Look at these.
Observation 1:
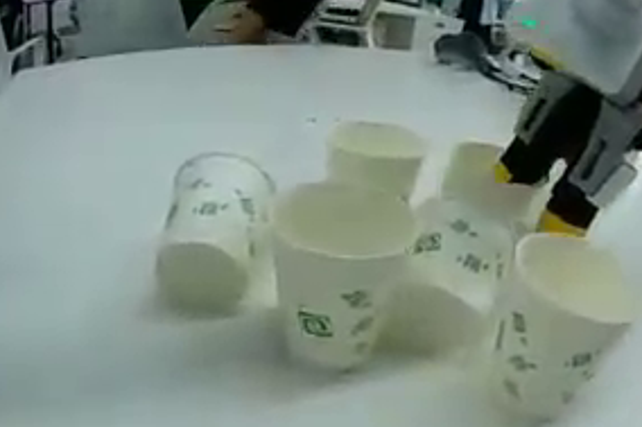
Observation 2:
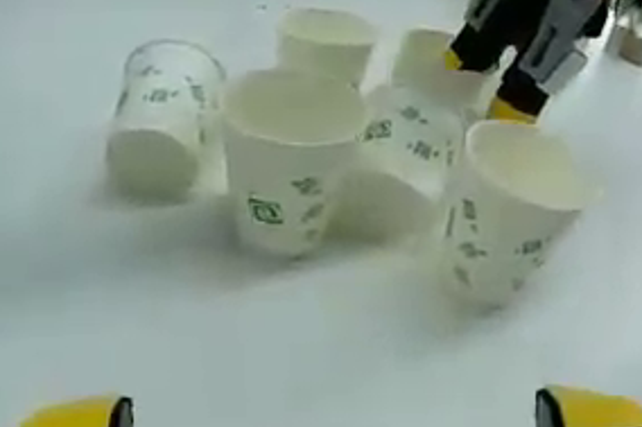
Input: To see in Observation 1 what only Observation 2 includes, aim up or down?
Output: down
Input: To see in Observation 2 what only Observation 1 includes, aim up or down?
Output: up
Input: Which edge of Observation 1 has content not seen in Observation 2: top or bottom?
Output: top
